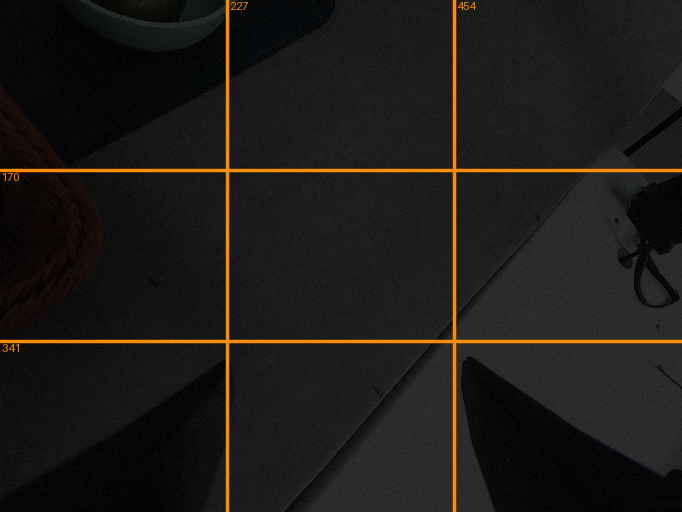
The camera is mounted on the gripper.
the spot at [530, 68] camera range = 484 millimeters.
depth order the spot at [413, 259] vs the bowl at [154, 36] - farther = The spot at [413, 259].
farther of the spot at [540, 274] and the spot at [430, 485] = The spot at [540, 274].
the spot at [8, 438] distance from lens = 243 millimeters.
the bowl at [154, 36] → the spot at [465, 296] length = 277 millimeters.
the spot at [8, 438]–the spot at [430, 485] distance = 248 millimeters.
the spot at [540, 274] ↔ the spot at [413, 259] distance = 126 millimeters.
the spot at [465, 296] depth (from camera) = 378 millimeters.
